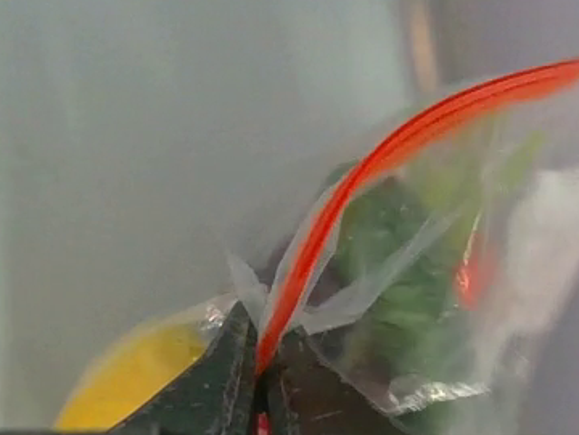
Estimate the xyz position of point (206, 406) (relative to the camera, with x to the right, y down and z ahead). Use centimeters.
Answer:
(-1.1, 2.4, 8.7)

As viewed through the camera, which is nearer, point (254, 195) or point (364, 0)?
point (254, 195)

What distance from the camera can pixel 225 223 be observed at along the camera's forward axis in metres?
0.32

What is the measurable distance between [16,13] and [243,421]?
248mm

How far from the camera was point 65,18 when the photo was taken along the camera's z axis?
28.9 cm

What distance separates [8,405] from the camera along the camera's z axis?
277mm

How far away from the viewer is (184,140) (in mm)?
311

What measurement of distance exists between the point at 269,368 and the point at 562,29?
31.9 cm

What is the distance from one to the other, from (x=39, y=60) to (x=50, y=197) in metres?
0.06

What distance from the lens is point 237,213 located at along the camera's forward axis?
0.32 metres

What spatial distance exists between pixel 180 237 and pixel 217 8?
106 mm

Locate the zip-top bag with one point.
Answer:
(447, 284)

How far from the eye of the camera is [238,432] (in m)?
0.08

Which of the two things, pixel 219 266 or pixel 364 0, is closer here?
pixel 219 266

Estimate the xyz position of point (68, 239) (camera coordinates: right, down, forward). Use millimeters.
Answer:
(-93, 9, 288)

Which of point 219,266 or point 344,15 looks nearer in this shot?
point 219,266

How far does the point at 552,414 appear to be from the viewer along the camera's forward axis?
422mm

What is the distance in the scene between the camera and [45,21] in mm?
286
